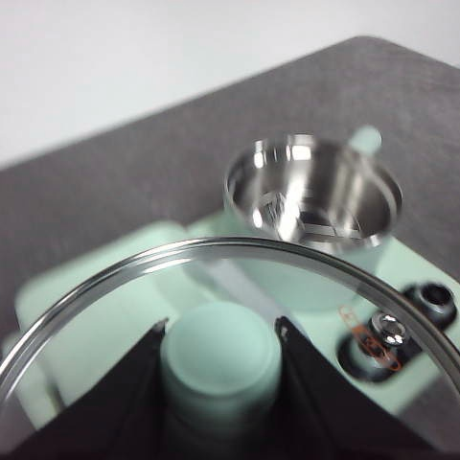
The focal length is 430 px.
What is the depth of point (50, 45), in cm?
58.0
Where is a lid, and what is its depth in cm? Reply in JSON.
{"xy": [180, 321], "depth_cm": 10.5}
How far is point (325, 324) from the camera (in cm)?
38.4
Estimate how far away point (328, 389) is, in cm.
8.3
